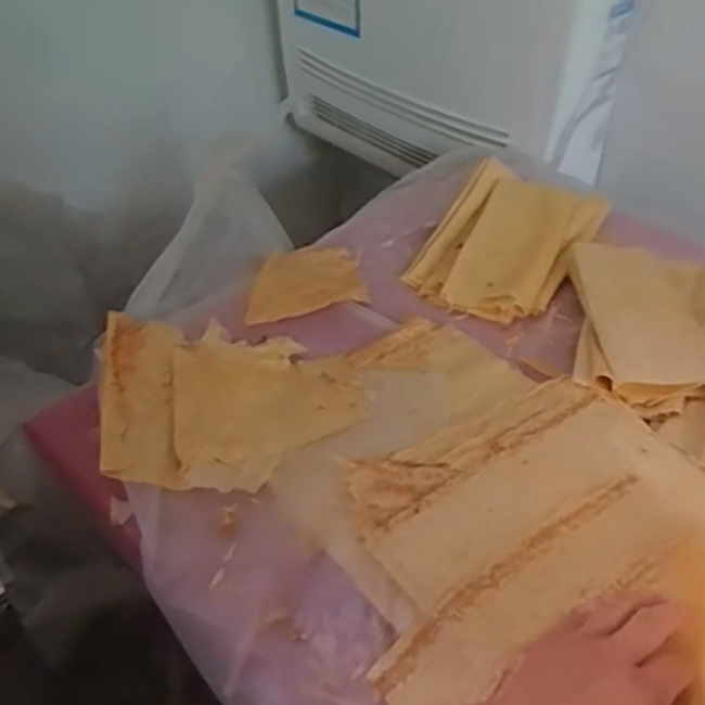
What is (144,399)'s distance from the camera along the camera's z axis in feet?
2.423

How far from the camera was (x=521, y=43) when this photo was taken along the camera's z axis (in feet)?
3.573

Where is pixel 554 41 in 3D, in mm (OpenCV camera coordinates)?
(295, -453, 1046)

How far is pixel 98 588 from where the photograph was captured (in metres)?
0.968

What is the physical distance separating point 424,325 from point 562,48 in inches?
20.16

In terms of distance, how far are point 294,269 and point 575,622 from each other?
0.560 m

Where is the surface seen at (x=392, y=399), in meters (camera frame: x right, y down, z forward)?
(0.041, 0.049, 0.747)

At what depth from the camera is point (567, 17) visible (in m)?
1.016

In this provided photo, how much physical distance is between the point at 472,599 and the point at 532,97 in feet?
2.756

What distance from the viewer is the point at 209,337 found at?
32.23 inches

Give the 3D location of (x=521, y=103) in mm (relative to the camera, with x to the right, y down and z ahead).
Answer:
(266, -393, 1132)

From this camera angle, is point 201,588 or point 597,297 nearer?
point 201,588

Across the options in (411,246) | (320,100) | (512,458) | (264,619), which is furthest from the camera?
(320,100)

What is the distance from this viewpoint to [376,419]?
2.362 feet

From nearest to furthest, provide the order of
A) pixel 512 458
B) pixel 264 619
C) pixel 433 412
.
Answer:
1. pixel 264 619
2. pixel 512 458
3. pixel 433 412

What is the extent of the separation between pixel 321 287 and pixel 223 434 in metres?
0.246

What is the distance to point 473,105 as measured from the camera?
1197mm

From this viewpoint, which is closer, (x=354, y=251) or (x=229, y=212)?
(x=229, y=212)

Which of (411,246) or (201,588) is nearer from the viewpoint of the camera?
(201,588)

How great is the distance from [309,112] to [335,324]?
846 millimetres

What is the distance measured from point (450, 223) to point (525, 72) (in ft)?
1.076

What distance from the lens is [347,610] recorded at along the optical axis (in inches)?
22.70

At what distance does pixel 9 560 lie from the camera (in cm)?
97.3
